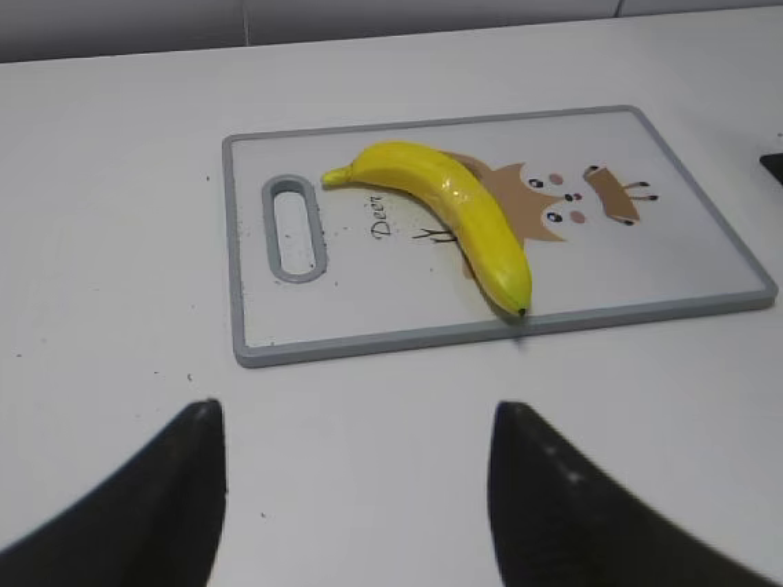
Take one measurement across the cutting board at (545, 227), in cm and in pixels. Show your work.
Actual size ≈ 35.3 cm
Edge pixels: (229, 251), (720, 214)
Size in the image = √((720 - 229)² + (251 - 214)²) = 492 px
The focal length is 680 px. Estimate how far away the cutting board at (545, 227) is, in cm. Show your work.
Depth = focal length · actual size / size in the image = 680 · 35.3 / 492 = 48.8 cm
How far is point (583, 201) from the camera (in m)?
0.503
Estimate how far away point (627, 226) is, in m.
0.486
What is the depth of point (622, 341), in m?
0.426
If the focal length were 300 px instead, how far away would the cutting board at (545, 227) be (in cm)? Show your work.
Depth = focal length · actual size / size in the image = 300 · 35.3 / 492 = 21.5 cm
